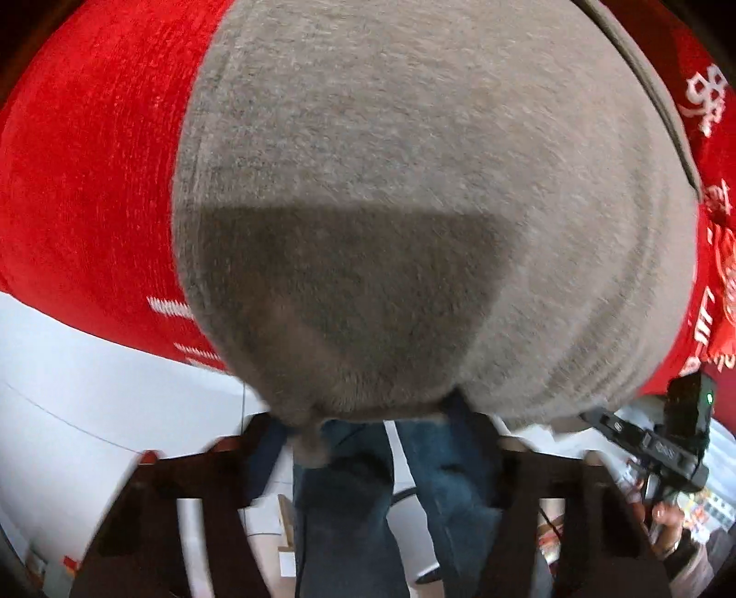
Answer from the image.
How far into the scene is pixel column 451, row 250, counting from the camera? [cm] about 7 centimetres
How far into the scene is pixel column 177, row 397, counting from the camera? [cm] about 59 centimetres
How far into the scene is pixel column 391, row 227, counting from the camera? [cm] about 6 centimetres
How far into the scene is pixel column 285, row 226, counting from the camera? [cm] about 6 centimetres
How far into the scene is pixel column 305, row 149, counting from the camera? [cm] about 6 centimetres
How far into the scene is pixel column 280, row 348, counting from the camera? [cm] about 8 centimetres
